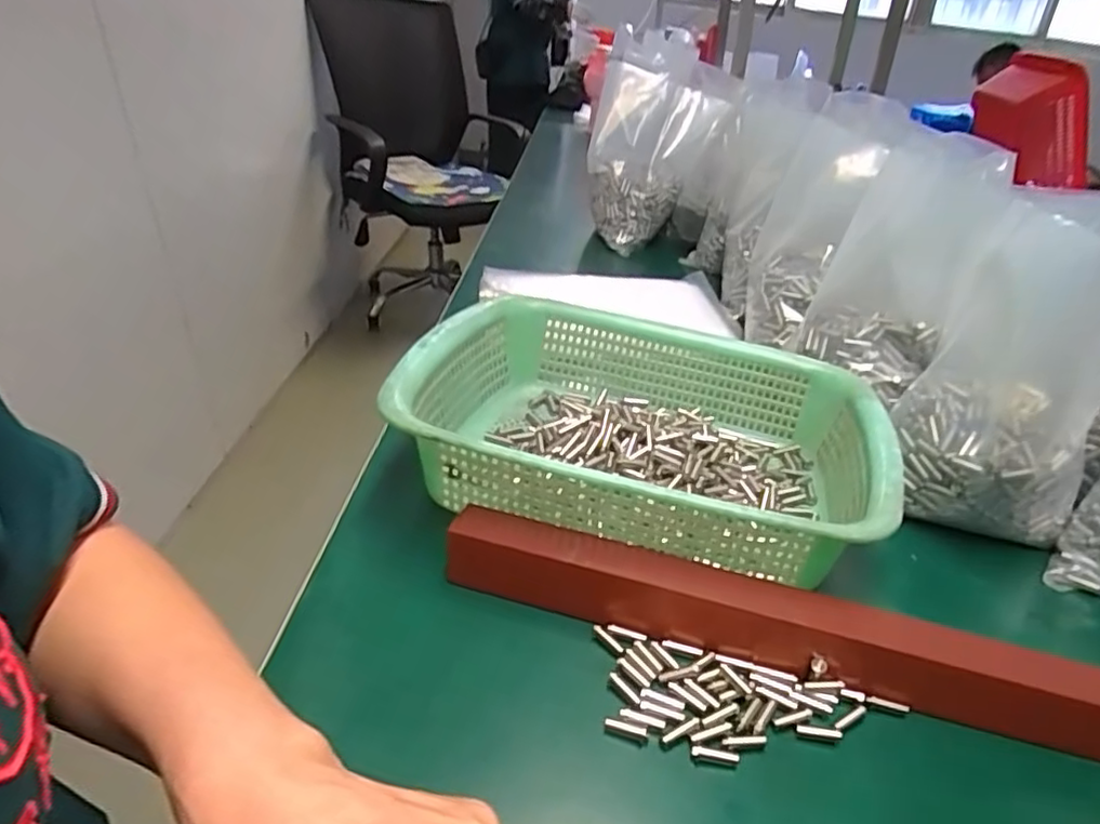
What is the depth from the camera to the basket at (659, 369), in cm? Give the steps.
Edges: (381, 385), (903, 501)
True size parallel to the image plane: about 35.3 cm
Apparent size = sqrt((903 - 381)^2 + (501 - 385)^2) = 535 px
Focal length: about 680 px
Depth = focal length * true size / apparent size = 680 * 35.3 / 535 = 44.9 cm
